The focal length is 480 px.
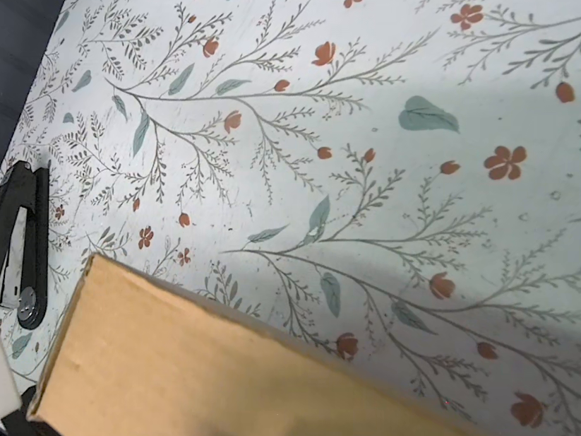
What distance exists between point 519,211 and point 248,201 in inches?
5.84

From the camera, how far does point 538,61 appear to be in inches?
9.90

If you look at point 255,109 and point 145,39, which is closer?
point 255,109

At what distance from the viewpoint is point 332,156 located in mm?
292

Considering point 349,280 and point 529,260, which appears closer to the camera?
point 529,260

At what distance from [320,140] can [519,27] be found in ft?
0.36

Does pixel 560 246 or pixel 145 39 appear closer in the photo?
pixel 560 246

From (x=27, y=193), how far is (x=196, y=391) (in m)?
0.40

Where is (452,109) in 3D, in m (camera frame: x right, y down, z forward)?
(0.078, -0.052, 0.265)

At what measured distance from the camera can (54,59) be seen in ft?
1.65

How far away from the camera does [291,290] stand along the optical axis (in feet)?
0.92

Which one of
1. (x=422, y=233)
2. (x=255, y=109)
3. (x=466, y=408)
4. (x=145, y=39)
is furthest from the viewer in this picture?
(x=145, y=39)

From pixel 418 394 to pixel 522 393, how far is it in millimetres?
40

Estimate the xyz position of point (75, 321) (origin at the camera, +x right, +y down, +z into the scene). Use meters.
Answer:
(-0.062, 0.028, 0.127)

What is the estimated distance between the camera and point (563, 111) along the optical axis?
0.790ft

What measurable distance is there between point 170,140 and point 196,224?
77mm

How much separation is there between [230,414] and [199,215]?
0.24m

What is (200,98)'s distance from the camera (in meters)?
0.36

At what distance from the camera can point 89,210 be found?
396 millimetres

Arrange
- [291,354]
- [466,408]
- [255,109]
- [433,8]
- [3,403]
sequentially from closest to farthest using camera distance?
[291,354]
[3,403]
[466,408]
[433,8]
[255,109]

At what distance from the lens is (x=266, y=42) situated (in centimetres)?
34.3

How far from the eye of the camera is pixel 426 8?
0.29 metres

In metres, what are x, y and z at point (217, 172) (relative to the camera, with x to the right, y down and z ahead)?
(-0.055, -0.030, 0.333)
